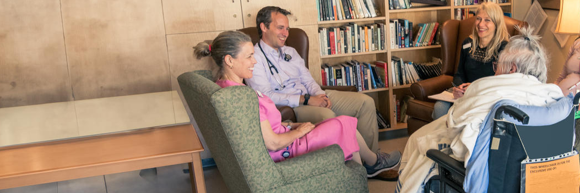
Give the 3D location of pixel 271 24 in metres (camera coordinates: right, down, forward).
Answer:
(-0.13, -0.50, 3.90)

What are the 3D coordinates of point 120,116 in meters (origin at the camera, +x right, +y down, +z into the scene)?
(-1.05, 0.12, 3.55)

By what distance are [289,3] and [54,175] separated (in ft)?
7.45

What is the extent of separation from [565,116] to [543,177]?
0.81 feet

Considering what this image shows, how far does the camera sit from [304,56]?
433cm

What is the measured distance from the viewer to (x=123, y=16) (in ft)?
13.7

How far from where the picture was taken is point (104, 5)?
13.6 feet

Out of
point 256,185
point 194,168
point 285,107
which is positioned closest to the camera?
point 256,185

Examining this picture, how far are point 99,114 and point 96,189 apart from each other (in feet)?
2.45

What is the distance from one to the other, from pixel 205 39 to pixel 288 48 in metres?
0.66

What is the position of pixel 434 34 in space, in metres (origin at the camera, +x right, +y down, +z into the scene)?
(1.28, -0.55, 4.90)

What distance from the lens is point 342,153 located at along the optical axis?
2.65 metres

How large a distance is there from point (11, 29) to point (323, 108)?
2.26m

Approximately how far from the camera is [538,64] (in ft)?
7.62

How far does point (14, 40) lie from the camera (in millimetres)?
4086

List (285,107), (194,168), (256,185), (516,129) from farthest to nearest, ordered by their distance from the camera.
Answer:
(285,107) > (194,168) > (256,185) > (516,129)

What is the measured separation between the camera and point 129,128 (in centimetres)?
326

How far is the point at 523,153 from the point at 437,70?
3.03m

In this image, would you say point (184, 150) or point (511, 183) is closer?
point (511, 183)

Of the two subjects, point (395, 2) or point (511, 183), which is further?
point (395, 2)

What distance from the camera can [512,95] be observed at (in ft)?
7.01

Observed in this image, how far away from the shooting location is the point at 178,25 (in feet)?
13.9
